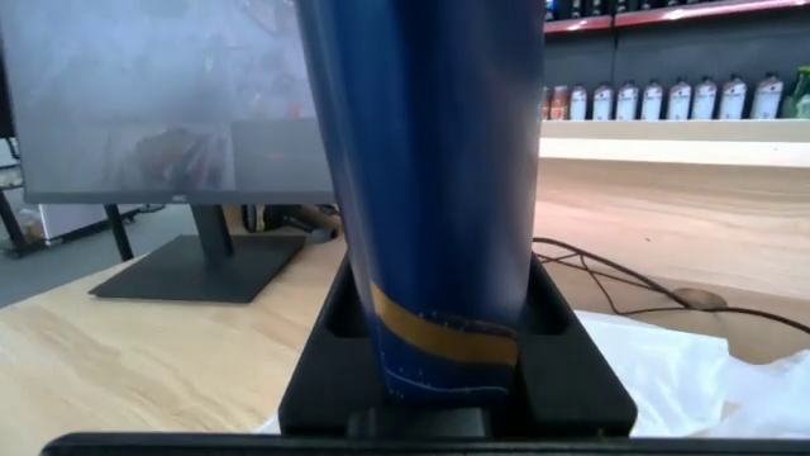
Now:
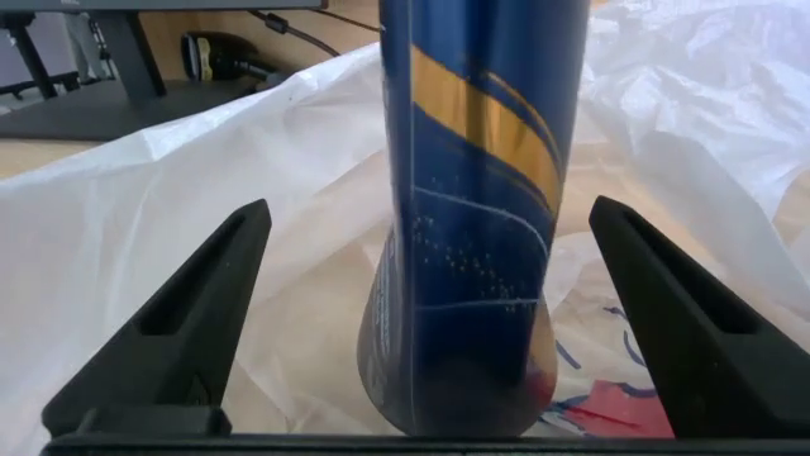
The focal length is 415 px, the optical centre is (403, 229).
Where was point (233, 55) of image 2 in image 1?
[282, 211]
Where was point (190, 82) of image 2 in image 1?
[249, 237]
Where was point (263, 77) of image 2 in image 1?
[308, 231]
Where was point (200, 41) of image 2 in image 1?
[257, 203]
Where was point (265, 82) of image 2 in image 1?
[310, 236]
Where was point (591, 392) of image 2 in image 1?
out of view
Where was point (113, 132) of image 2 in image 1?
[201, 294]
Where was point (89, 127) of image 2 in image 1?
[181, 288]
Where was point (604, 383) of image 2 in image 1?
out of view
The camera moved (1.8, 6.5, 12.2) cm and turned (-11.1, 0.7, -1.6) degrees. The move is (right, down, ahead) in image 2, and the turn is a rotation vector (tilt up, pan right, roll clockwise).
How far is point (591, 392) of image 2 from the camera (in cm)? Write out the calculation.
In image 1: out of view, so can't triangulate
Depth by eye ≈ 13.5 cm
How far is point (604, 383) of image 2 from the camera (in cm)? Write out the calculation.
In image 1: out of view, so can't triangulate
Depth by eye ≈ 13.6 cm
